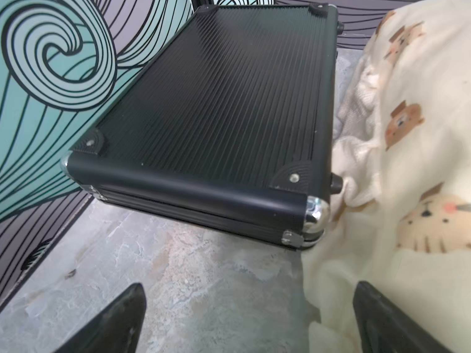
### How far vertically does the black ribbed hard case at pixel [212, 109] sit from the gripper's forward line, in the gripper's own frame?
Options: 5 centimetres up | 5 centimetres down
5 centimetres up

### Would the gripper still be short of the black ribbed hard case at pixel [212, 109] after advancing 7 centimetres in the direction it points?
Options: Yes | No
Yes

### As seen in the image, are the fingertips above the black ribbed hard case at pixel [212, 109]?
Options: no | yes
no

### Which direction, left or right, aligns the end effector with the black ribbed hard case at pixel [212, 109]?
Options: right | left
left

